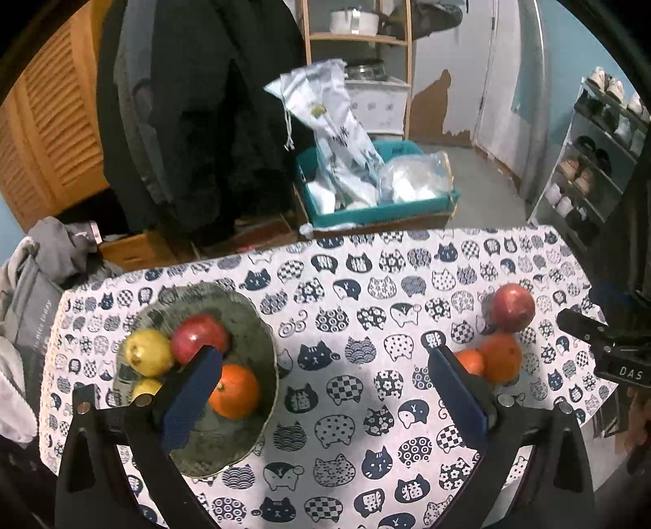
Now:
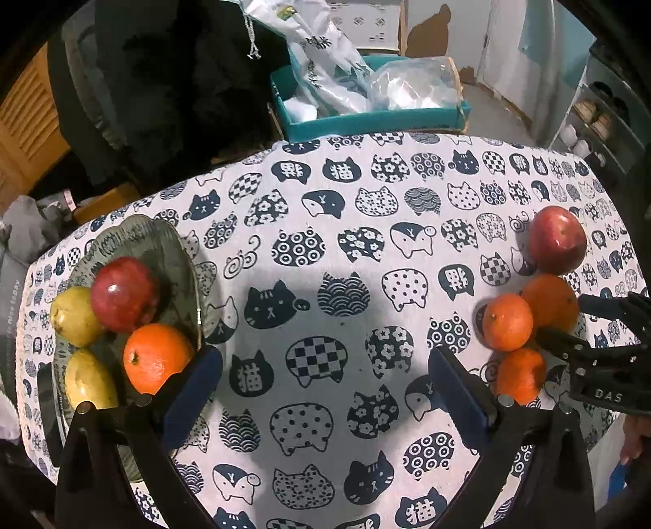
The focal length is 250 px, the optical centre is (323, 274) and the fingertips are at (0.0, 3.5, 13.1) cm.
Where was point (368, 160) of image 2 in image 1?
[377, 255]
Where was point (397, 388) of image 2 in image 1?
[393, 408]
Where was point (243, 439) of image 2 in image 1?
[293, 442]
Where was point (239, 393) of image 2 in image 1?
[291, 411]
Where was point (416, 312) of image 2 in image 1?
[405, 361]
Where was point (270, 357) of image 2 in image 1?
[315, 387]
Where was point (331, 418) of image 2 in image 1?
[354, 423]
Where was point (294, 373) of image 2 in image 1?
[331, 397]
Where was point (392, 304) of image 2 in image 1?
[390, 356]
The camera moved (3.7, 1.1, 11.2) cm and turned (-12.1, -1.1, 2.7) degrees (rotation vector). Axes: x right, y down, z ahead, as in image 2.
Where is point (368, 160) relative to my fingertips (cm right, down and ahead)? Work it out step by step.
In image 1: (377, 255)
Lens distortion: too large to triangulate
Depth ≈ 24.0 cm
Right of the camera ≈ 4.6 cm
Down from the camera ≈ -12.0 cm
From the fingertips = (right, down, depth) - fingertips = (4.6, -12.0, 24.0) - (0.0, 3.5, 13.1) = (4.6, -15.5, 10.9) cm
Between the fingers? no
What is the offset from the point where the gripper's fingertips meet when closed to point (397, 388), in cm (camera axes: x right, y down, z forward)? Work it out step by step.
In image 1: (393, 408)
Lens distortion: too large to triangulate
Depth ≈ 15.7 cm
Right of the camera ≈ 5.2 cm
Down from the camera ≈ 8.0 cm
From the fingertips = (right, down, depth) - fingertips = (5.2, 8.0, 15.7) - (0.0, 3.5, 13.1) = (5.2, 4.5, 2.6) cm
Between the fingers? no
